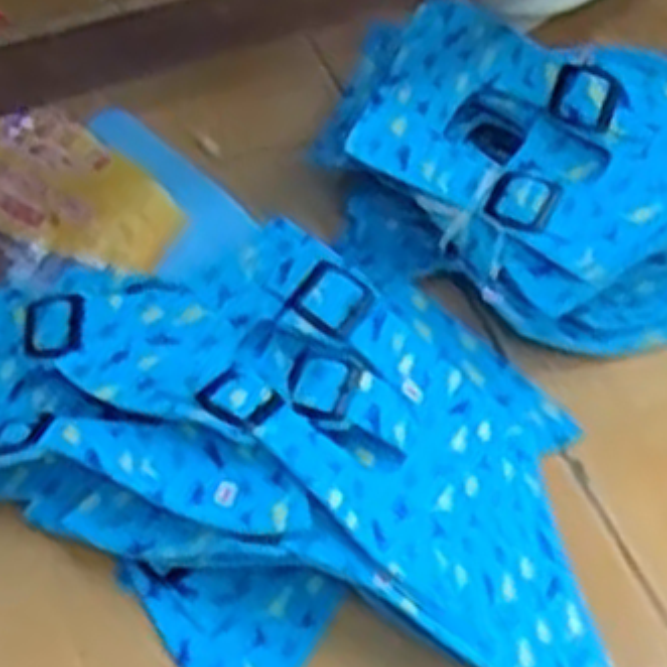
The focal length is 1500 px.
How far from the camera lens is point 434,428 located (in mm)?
681

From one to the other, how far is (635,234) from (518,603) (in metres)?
0.190

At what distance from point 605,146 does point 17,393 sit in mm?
306

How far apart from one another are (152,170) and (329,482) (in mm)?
222

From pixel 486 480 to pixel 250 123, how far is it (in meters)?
0.301

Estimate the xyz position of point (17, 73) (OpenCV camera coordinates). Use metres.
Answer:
(-0.139, -0.113, 0.645)

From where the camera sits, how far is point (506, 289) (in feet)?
2.423

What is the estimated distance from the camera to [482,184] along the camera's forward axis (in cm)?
74.6

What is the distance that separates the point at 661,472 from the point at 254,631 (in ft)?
0.669

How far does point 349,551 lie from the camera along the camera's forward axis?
0.626 m

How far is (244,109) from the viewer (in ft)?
2.902

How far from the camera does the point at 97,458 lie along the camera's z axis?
652mm

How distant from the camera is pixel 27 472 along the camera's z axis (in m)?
0.695

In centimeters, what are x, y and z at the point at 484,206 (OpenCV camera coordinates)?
(7.4, -6.2, 73.8)

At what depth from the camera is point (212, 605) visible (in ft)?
2.204

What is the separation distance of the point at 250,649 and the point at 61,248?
227mm

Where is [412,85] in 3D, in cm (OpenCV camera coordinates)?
(4.1, -12.9, 78.1)

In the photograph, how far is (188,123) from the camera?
87.7 centimetres
